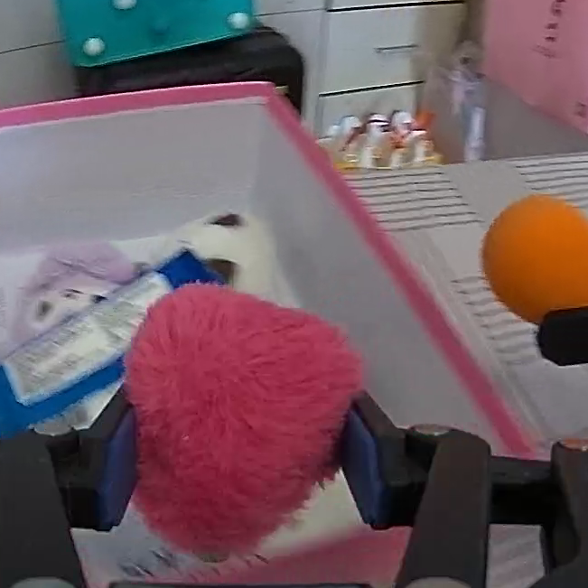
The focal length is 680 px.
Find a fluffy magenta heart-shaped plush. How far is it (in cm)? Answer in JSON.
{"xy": [239, 386], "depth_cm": 13.8}
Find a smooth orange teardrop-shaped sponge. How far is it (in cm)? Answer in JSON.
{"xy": [546, 259], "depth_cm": 19.4}
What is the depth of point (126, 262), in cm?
39.3
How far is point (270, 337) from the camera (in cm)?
14.7
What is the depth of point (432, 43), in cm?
139.1
